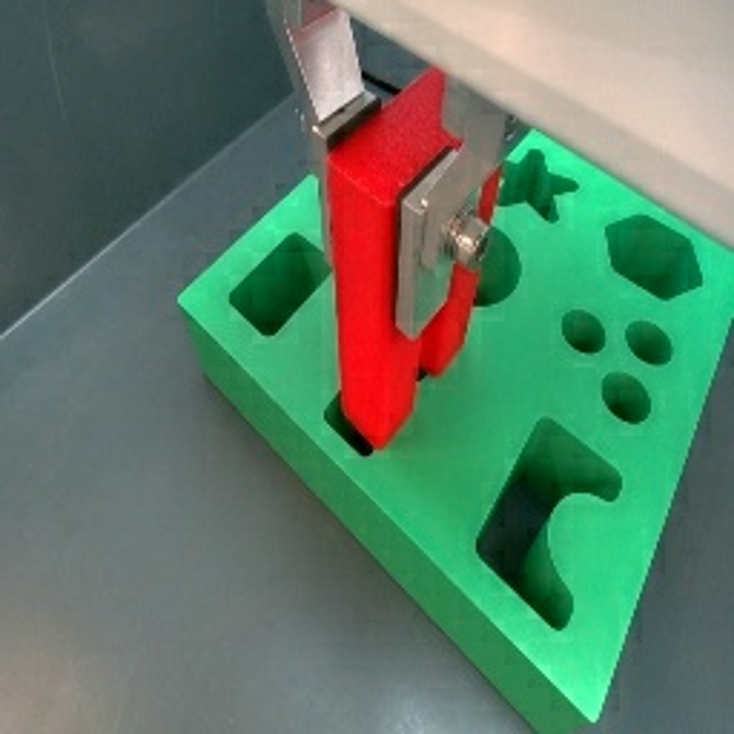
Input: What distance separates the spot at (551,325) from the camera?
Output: 8.8 inches.
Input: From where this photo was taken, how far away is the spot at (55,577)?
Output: 8.6 inches.
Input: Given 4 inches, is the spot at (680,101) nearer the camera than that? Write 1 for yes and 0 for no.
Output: 1
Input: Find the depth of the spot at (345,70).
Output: 4.9 inches.
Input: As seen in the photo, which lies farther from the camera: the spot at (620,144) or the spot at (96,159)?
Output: The spot at (96,159).
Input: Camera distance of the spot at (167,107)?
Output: 13.1 inches.
